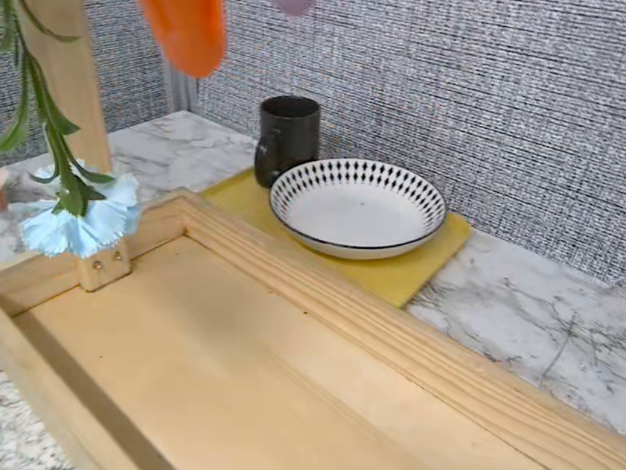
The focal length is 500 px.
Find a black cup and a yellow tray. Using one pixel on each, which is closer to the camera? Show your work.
Black cup: pixel (286, 146), depth ≈ 63.6 cm
Yellow tray: pixel (396, 276), depth ≈ 53.3 cm
Compare the depths: 53.3 < 63.6
Answer: yellow tray
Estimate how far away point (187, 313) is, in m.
0.48
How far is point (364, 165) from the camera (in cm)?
65.8
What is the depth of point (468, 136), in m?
0.61
